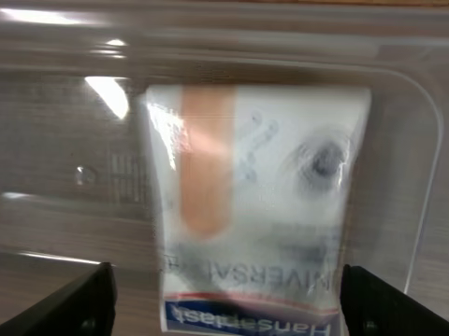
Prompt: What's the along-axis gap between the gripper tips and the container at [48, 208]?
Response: 3.2 inches

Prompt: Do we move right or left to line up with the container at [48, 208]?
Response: left

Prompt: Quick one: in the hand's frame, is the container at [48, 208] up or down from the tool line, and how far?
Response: 1.1 inches down

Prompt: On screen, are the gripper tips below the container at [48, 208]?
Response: yes

